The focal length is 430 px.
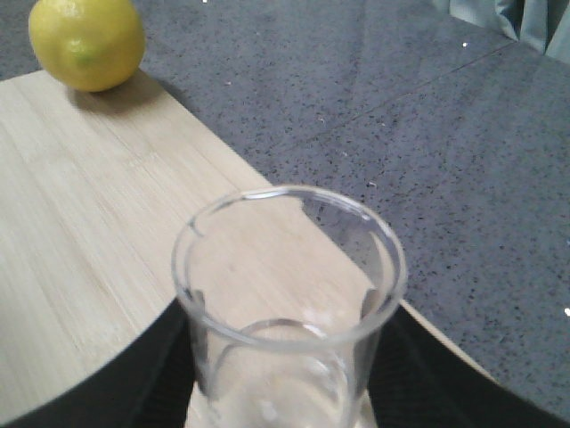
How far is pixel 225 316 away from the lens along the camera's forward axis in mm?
132

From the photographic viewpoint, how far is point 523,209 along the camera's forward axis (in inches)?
9.86

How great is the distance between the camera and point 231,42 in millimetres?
386

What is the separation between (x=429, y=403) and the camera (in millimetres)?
72

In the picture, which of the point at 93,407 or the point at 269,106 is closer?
the point at 93,407

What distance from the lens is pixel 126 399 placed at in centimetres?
6.8

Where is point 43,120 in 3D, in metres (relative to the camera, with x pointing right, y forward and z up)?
(-0.145, 0.261, 0.050)

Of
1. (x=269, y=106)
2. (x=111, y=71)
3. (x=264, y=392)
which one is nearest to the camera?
(x=264, y=392)

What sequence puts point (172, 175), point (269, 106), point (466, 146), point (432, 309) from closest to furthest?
point (432, 309)
point (172, 175)
point (466, 146)
point (269, 106)

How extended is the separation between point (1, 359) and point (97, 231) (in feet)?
0.21

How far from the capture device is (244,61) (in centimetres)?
36.2

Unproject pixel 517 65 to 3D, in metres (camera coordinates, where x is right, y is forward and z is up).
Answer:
(0.198, 0.381, 0.120)

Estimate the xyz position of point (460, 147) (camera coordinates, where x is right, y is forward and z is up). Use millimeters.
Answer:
(114, 291, 38)

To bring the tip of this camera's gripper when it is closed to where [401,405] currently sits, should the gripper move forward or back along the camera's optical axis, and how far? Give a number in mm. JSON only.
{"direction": "back", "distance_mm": 30}

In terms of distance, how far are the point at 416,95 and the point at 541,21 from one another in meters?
0.16

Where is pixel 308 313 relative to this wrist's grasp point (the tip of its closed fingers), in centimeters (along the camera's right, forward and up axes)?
(0.6, 3.1, -0.5)

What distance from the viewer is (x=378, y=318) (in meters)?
0.10

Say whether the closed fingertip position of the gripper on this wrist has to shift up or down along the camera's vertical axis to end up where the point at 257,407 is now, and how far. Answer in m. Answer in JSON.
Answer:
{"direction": "down", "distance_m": 0.020}

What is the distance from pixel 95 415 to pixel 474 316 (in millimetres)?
175

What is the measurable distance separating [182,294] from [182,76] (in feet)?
0.89

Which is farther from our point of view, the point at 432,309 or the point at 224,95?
the point at 224,95

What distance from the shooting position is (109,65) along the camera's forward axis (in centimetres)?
25.1

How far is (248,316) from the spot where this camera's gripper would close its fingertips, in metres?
0.03

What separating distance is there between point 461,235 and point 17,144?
247 mm

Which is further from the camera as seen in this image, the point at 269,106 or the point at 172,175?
the point at 269,106

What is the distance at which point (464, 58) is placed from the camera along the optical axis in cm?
38.6

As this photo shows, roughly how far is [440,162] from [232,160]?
0.13 meters
